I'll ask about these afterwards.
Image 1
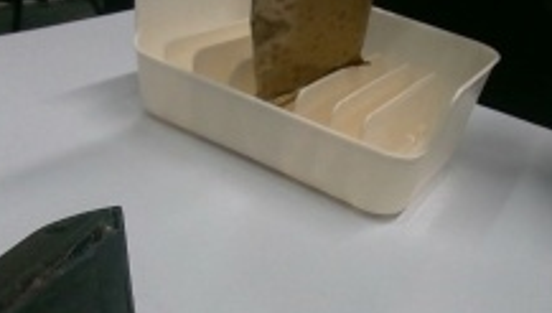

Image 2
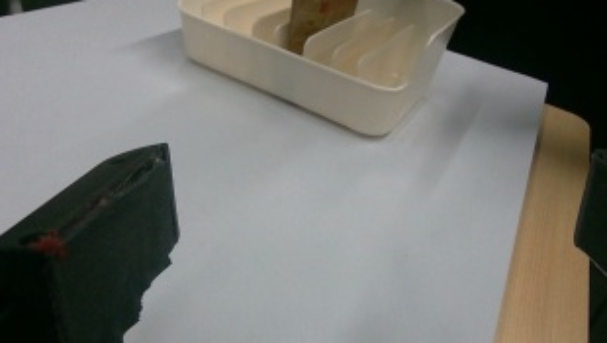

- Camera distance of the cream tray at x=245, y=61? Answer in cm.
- 36 cm
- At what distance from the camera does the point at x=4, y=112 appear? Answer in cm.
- 30 cm
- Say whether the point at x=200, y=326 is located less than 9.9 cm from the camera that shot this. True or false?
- false
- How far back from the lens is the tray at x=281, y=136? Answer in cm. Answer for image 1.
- 35 cm
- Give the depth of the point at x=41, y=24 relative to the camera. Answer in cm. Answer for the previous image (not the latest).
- 223 cm
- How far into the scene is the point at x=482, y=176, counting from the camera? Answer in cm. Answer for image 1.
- 41 cm
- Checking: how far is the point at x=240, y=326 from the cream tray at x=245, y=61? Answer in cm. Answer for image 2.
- 23 cm
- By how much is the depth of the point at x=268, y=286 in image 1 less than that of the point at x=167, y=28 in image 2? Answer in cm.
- 18 cm
